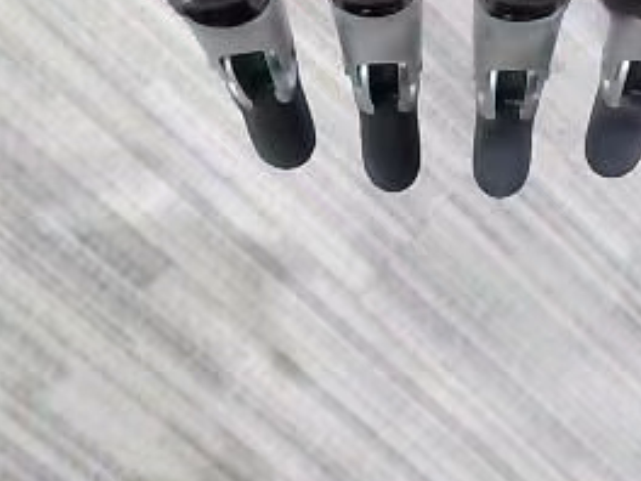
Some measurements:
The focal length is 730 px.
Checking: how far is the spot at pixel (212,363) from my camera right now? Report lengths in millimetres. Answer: 595 mm
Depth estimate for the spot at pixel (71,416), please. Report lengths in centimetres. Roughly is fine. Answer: 58 cm
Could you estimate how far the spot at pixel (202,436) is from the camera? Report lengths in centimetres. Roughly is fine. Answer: 58 cm
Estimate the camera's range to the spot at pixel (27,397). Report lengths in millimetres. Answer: 580 mm
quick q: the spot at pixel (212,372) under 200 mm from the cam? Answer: nope
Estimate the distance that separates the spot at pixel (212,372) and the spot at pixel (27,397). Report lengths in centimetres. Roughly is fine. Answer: 13 cm
